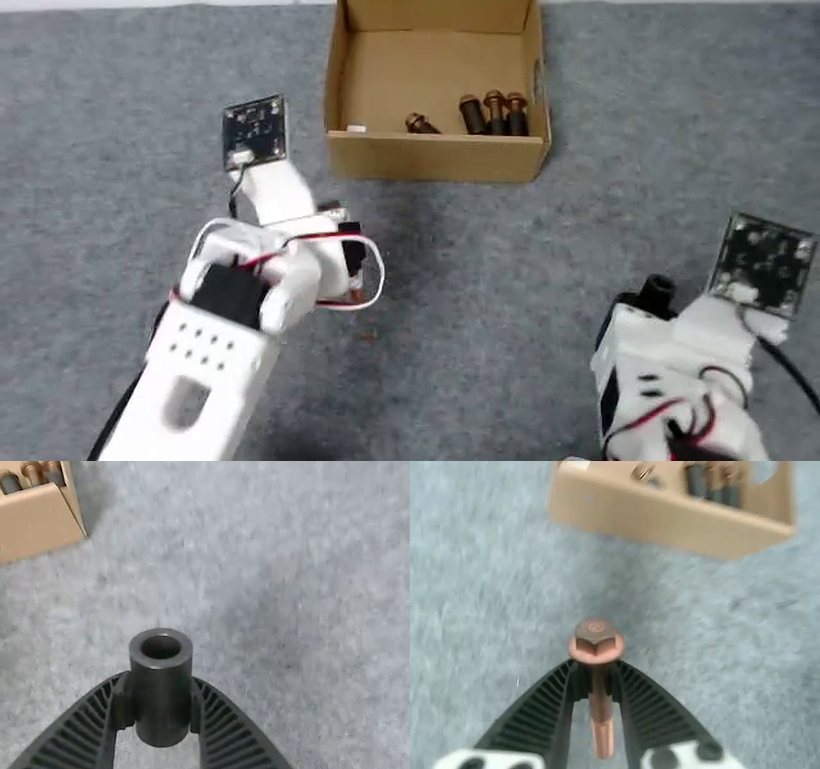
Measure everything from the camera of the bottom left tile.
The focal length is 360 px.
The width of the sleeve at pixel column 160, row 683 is 23 millimetres.
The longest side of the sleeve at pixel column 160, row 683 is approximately 42 millimetres.
